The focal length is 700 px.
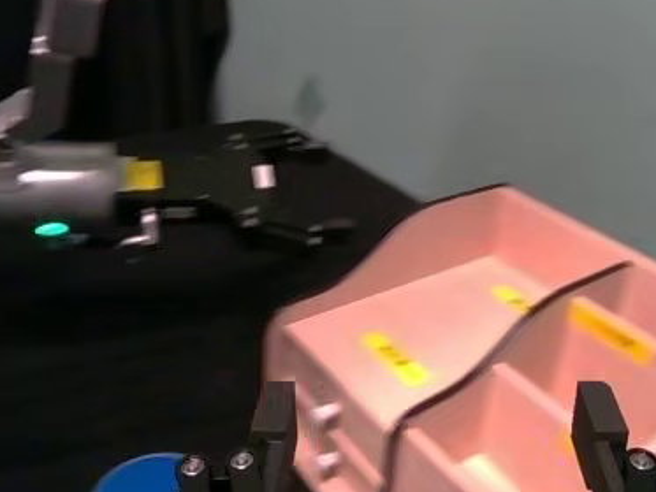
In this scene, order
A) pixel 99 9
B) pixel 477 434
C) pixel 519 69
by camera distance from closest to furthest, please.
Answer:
pixel 99 9
pixel 477 434
pixel 519 69

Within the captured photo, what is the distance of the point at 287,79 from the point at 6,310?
0.514 m

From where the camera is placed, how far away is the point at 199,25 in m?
1.039

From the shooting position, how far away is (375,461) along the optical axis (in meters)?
0.365

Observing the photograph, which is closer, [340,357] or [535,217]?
[340,357]

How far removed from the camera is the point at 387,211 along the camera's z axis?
73.8 cm

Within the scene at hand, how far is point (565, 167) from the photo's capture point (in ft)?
1.951

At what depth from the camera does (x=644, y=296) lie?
39.9cm

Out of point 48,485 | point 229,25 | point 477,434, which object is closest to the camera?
point 477,434

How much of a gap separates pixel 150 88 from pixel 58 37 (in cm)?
74.0

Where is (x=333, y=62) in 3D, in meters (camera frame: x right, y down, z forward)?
(0.007, -0.229, 0.852)

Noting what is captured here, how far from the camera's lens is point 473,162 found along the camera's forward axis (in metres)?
0.689

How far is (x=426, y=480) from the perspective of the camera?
328mm

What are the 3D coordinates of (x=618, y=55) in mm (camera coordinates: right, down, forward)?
(232, -152, 522)

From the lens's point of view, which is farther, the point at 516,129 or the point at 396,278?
the point at 516,129

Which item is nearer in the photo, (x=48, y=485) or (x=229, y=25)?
(x=48, y=485)

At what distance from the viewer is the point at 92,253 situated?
63.7 centimetres

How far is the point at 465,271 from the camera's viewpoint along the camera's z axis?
47.9 cm

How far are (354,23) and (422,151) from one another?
0.179 m

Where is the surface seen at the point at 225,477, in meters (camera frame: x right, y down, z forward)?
(-0.020, 0.046, 0.145)

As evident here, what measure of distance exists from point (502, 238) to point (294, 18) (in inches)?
21.07

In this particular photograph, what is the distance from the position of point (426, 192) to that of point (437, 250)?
0.306 metres

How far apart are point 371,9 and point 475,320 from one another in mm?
461
